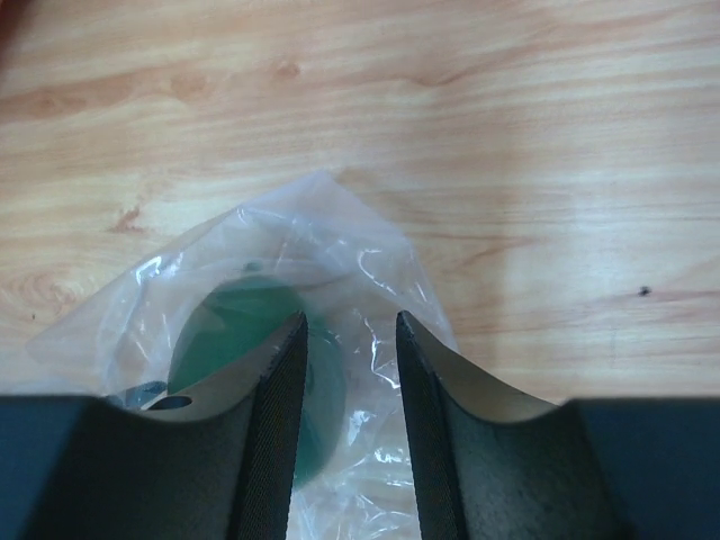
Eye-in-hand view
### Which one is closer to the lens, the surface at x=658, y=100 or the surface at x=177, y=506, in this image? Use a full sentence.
The nearer to the camera, of the surface at x=658, y=100 and the surface at x=177, y=506, is the surface at x=177, y=506.

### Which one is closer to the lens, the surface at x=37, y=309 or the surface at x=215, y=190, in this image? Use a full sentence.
The nearer to the camera, of the surface at x=37, y=309 and the surface at x=215, y=190, is the surface at x=215, y=190.

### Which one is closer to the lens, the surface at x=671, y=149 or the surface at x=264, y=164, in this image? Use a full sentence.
The nearer to the camera, of the surface at x=671, y=149 and the surface at x=264, y=164, is the surface at x=671, y=149.

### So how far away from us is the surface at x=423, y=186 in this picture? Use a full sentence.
From the viewpoint of this photo, the surface at x=423, y=186 is 16.9 cm away.

